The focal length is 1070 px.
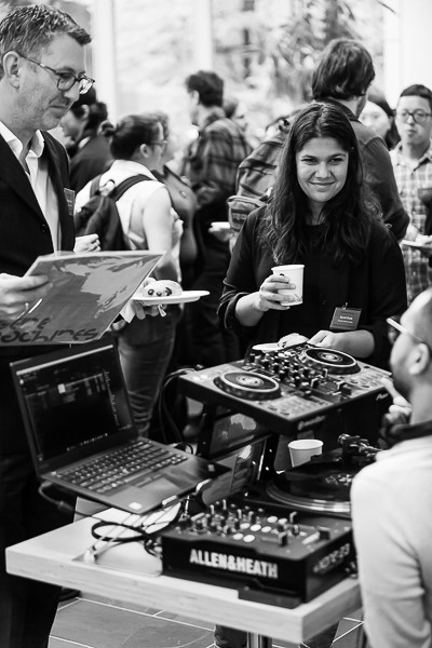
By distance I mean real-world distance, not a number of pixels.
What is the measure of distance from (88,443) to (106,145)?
366 centimetres

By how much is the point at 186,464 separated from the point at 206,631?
4.67 feet

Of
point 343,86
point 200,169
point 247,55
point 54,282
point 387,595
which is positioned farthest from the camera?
point 247,55

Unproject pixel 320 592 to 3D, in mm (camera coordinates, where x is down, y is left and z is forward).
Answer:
(457, -177, 1819)

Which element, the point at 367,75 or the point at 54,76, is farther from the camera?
the point at 367,75

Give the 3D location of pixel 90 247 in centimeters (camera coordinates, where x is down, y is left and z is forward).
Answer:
(-23, 38, 324)

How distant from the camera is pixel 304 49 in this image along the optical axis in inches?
340

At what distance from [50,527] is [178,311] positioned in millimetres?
2457

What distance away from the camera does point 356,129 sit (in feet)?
12.8

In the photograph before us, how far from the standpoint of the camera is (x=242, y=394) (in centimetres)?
208

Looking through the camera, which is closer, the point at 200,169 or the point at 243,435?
the point at 243,435

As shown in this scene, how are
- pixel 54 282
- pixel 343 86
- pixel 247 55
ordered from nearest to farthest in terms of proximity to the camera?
pixel 54 282, pixel 343 86, pixel 247 55

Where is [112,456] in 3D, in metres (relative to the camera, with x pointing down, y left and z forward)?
(0.28, 0.22, 2.25)

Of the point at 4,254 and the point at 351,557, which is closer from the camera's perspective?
the point at 351,557

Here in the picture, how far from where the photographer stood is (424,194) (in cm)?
541

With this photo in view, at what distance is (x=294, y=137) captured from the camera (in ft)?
9.85

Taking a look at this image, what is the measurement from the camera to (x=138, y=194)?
455 cm

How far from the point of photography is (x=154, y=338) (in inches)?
189

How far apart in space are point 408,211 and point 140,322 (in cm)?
166

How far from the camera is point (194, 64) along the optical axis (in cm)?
930

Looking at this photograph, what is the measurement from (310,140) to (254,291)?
0.47 meters

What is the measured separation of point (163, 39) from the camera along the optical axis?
8984 millimetres

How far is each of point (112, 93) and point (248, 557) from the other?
7198 millimetres
